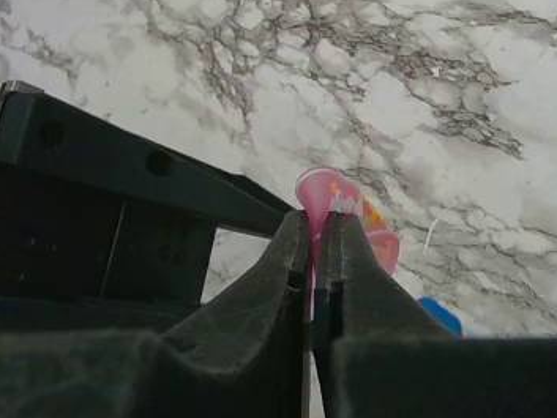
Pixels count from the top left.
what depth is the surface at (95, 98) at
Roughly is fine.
55 cm
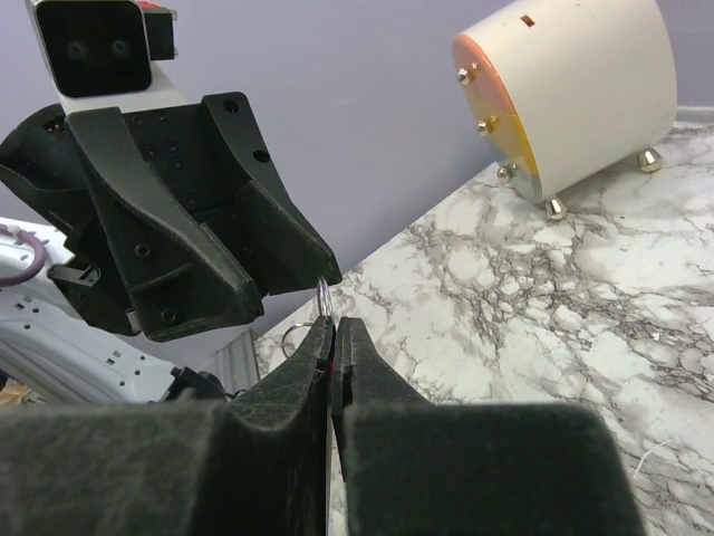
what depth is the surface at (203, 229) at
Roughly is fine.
16 cm
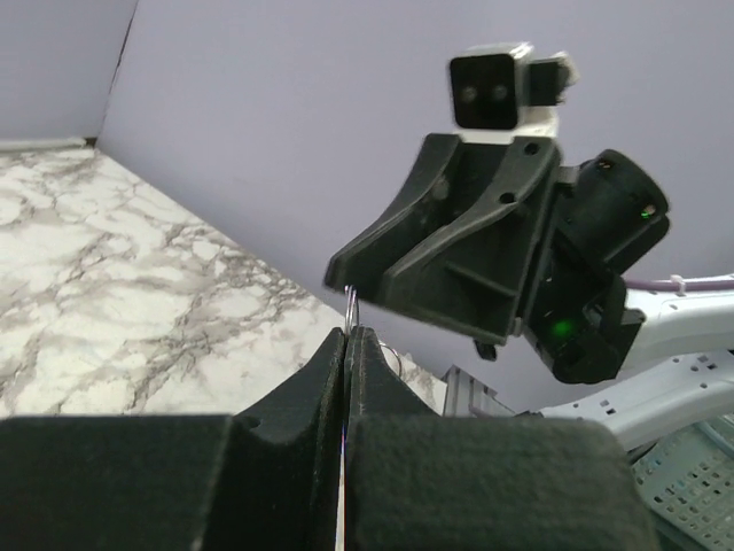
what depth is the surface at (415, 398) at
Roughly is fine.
9 cm
